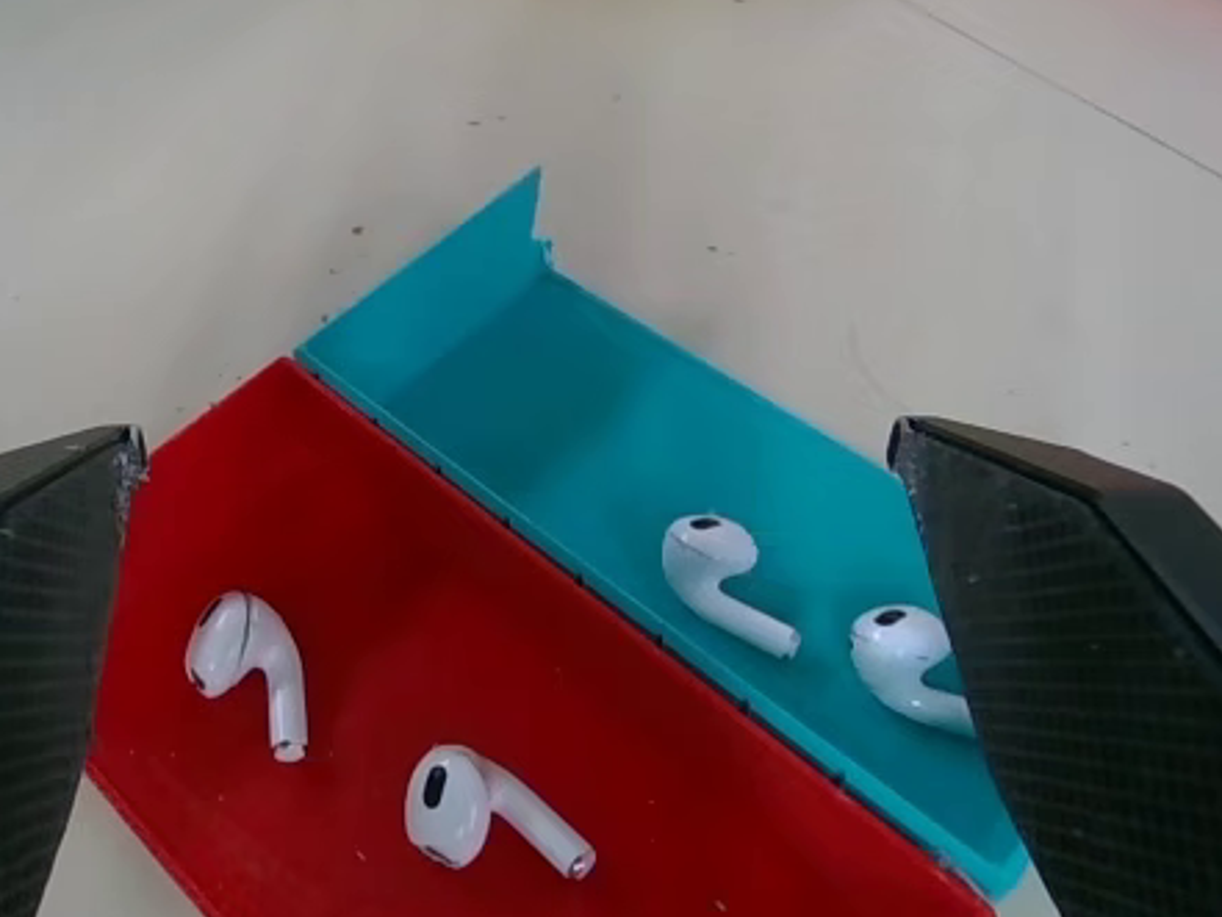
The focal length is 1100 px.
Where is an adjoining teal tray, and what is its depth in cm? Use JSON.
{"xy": [555, 455], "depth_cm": 23.5}
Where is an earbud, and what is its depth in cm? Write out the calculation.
Pixel: (242, 635)
Opposite edges: (199, 617), (303, 709)
Size in pixels = sqrt((303 - 199)^2 + (709 - 617)^2) = 139 px
Actual size: about 2.5 cm
Depth = focal length * actual size / size in pixels = 1100 * 2.5 / 139 = 19.8 cm
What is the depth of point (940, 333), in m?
0.26
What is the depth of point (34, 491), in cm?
7.9
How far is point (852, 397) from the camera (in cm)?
24.8
